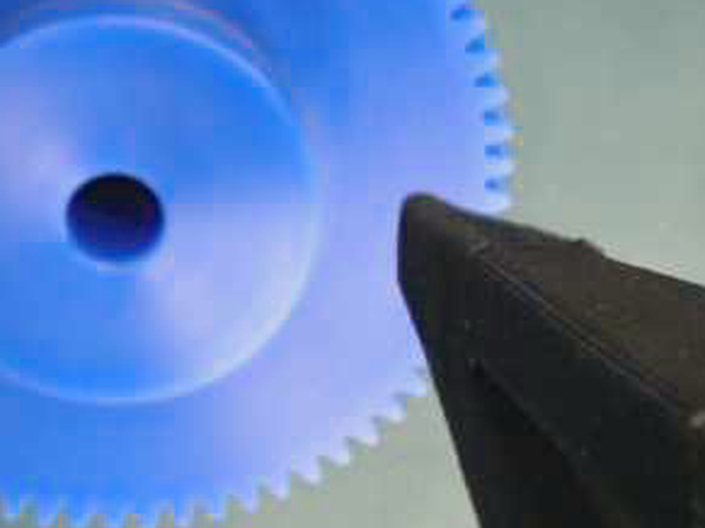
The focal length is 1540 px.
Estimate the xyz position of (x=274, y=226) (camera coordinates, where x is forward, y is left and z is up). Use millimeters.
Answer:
(198, 10, 5)

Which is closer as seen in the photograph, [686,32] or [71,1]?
[71,1]

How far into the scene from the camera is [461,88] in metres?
0.203

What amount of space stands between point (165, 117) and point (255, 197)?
1.6 cm

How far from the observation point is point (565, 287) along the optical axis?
129 millimetres

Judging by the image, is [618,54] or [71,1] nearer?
[71,1]

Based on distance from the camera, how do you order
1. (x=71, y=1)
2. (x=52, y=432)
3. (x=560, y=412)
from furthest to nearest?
(x=52, y=432), (x=71, y=1), (x=560, y=412)

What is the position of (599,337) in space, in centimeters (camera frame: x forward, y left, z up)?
(11.7, -1.8, -0.5)

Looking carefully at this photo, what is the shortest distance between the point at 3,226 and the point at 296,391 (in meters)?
0.049

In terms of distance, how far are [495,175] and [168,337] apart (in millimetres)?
49

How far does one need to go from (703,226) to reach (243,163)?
0.239 ft

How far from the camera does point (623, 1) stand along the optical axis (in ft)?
0.699

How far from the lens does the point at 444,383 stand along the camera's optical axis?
0.154 meters

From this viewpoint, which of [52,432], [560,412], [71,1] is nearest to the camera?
[560,412]

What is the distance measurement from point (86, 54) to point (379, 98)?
0.039 m

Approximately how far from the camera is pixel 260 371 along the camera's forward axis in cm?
21.4

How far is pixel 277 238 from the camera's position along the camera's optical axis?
19.9 centimetres

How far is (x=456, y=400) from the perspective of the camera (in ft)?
0.494

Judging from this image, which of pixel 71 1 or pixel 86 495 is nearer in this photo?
pixel 71 1

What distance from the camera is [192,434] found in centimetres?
21.6

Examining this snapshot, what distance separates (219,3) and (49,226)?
0.117 ft

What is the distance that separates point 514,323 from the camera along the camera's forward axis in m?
0.132

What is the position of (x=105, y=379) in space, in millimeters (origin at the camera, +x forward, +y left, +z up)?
(202, 32, -15)
